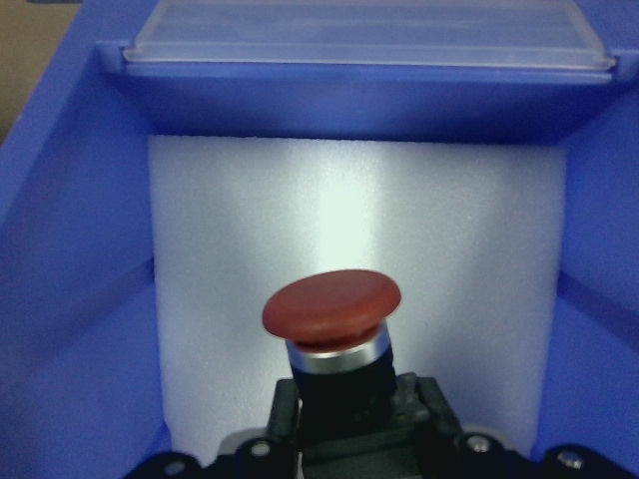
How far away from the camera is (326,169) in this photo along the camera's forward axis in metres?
0.20

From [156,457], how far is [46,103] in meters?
0.10

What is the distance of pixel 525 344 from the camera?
8.09 inches

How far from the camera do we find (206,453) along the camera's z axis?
225 millimetres

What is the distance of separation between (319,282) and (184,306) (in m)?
0.09

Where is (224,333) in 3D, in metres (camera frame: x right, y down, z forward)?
(-0.047, 0.045, 0.212)

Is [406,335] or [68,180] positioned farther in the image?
[406,335]

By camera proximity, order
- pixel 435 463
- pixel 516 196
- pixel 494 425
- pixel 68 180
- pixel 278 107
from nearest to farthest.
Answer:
pixel 435 463, pixel 68 180, pixel 278 107, pixel 516 196, pixel 494 425

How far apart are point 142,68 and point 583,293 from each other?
0.18 metres

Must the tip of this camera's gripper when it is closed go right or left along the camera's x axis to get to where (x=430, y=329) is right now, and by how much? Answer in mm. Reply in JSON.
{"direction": "right", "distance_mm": 36}

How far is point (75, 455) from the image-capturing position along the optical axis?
5.91 inches

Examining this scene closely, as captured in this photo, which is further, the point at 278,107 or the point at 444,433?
the point at 278,107

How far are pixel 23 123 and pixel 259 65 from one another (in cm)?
7.1

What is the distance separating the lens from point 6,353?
0.12 m

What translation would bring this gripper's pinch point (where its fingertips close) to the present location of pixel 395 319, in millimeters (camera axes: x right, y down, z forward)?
(21, -23, 47)

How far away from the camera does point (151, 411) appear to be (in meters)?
0.21

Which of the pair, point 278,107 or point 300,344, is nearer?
point 300,344

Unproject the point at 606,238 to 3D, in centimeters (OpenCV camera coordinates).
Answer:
(10.1, 0.1, 16.5)

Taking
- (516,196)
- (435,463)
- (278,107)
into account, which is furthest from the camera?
(516,196)

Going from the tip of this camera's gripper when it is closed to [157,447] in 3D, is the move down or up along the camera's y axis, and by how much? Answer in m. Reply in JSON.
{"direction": "down", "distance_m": 0.038}

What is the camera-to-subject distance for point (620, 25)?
14.8 cm

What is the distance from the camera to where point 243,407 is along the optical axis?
0.719 feet

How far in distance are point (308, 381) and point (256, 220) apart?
8.9cm

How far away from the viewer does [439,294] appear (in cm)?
20.3

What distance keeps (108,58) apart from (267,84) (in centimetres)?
5.2

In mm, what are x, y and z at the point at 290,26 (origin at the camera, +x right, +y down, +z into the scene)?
(-12, -71, 156)

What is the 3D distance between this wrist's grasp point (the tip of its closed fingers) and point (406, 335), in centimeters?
5.7
